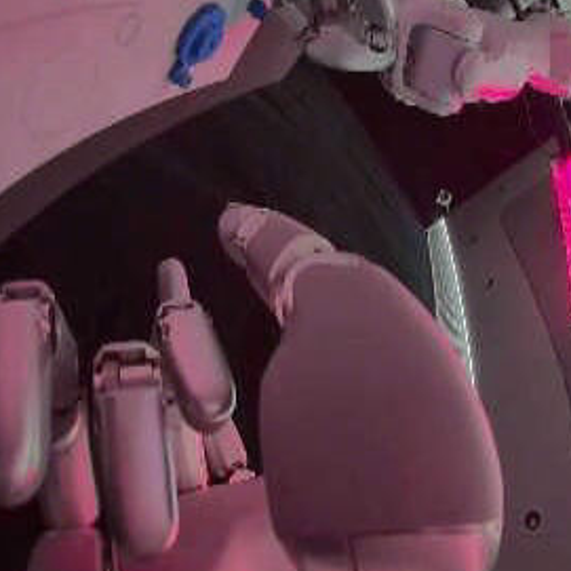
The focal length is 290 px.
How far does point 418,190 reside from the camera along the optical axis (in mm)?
2865

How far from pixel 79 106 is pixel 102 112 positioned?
35 millimetres

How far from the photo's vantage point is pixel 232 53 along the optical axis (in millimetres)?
353

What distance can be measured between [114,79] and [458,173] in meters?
3.371

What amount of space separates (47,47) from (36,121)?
0.157 ft

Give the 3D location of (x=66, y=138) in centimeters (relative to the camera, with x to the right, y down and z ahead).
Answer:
(-17.3, -10.1, 17.5)

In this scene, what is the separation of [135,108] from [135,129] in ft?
0.164

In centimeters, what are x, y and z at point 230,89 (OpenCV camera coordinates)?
(-9.5, -29.3, 47.7)

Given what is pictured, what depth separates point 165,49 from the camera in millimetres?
218

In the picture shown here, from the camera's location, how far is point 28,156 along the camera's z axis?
5.74 inches

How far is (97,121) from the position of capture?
20.1cm

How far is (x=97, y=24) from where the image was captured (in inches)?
5.12

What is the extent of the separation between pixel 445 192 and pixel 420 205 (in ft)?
1.045

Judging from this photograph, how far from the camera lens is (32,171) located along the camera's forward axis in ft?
0.553

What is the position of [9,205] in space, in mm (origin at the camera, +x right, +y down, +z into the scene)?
(-222, -59, 159)

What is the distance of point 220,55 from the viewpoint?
0.327 metres

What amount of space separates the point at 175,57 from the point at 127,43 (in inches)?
3.25

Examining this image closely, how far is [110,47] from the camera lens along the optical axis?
15.6 cm
